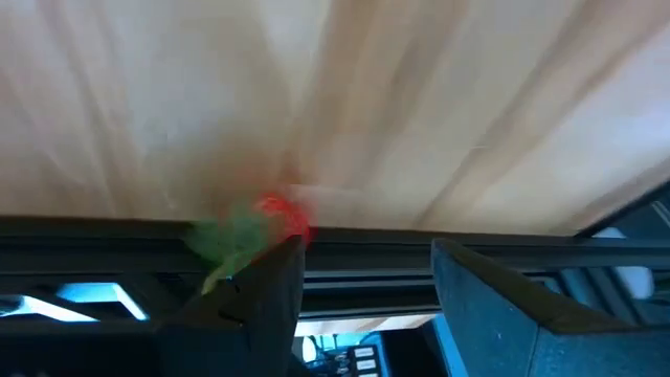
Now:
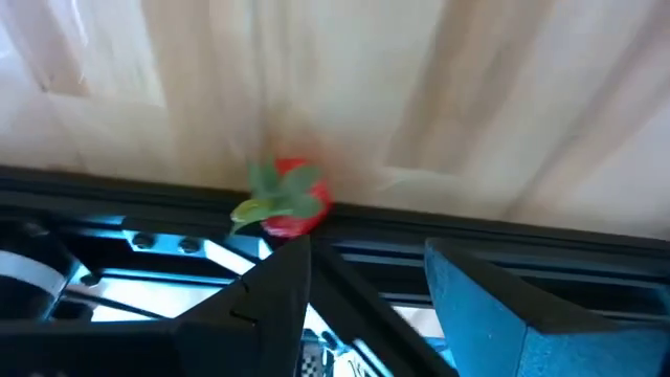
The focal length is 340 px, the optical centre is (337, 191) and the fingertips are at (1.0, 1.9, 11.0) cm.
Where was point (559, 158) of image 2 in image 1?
[470, 169]
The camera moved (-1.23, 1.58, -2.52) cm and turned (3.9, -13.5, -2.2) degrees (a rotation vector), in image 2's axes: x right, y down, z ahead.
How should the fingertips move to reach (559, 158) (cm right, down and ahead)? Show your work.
Match in image 1: (470, 169)
Lens distortion: small
Without the rotation = (470, 169) rotated by (-3.9, 13.5, 2.2) degrees = (574, 198)
Shift in y = 198 − 158 = 40 px
Pixels from centre = 198 − 191 = 7 px
Depth = (focal length × move down − pixels from centre × move ahead) / shift = (340 × 1.58 − 7 × (-2.52)) / 40 = (537.2 − (-17.64)) / 40 = 554.84 / 40 = 13.9 cm
Right of the camera = (x − centre x) × depth / focal length = (559 − 337) × 13.9 / 340 = 9.1 cm
Down from the camera = (y − centre y) × depth / focal length = (158 − 191) × 13.9 / 340 = -1.3 cm
Offset = (right, down, depth) − fingertips = (9.1, -1.3, 13.9) − (1.0, 1.9, 11.0) = (8.1, -3.2, 2.9) cm
Between the fingers? no
